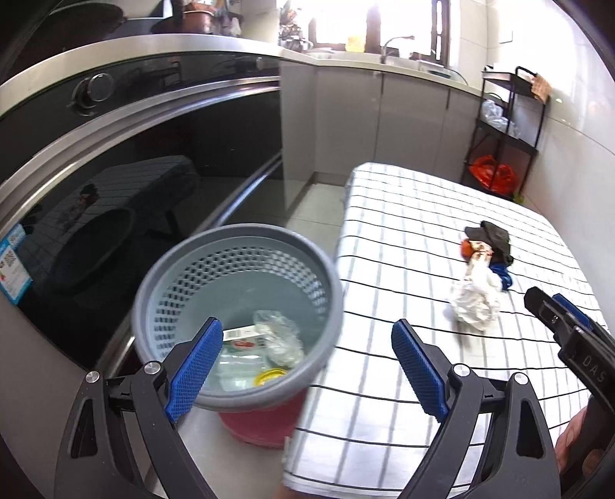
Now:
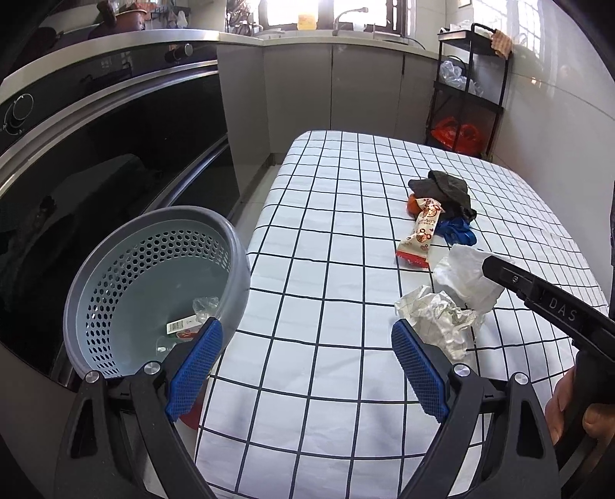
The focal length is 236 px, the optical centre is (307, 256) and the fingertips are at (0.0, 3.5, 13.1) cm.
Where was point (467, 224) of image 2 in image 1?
[506, 268]
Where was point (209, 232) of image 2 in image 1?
[294, 254]
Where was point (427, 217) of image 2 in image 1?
[480, 261]
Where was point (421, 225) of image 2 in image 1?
[475, 268]
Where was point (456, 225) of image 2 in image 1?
[499, 269]
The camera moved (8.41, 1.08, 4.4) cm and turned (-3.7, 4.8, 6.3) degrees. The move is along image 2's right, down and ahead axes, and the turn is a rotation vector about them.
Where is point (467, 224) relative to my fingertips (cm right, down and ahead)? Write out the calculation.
Same point in image 1: (506, 268)
Lens distortion: too large to triangulate
Estimated depth: about 25.9 cm
Right of the camera: about 21.1 cm
Down from the camera: about -4.3 cm
From the fingertips = (right, down, depth) - fingertips = (21.1, -4.3, 25.9) - (0.0, 3.5, 13.1) = (21.1, -7.8, 12.8) cm
Between the fingers? no
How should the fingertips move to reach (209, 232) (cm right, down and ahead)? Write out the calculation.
Same point in image 1: (294, 254)
Lens distortion: too large to triangulate
Estimated depth: about 29.8 cm
Right of the camera: about -13.3 cm
Down from the camera: about -3.4 cm
From the fingertips = (right, down, depth) - fingertips = (-13.3, -3.4, 29.8) - (0.0, 3.5, 13.1) = (-13.3, -6.9, 16.7) cm
Between the fingers? no
